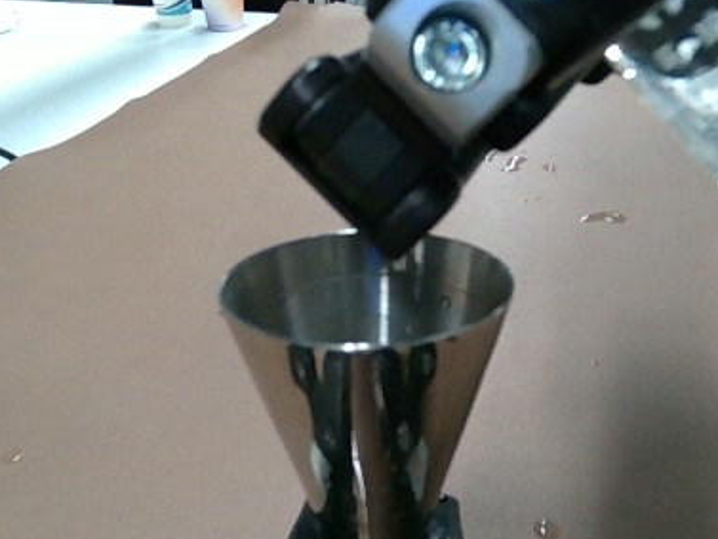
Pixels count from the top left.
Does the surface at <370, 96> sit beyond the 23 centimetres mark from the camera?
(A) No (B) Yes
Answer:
(A) No
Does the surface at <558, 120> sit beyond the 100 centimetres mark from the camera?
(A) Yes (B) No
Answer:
(B) No
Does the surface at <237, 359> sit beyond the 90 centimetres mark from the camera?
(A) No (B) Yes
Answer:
(A) No
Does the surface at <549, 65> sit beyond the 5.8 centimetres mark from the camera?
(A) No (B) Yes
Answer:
(B) Yes
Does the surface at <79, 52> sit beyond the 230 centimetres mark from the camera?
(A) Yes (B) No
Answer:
(B) No
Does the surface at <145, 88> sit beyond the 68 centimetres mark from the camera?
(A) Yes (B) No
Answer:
(A) Yes
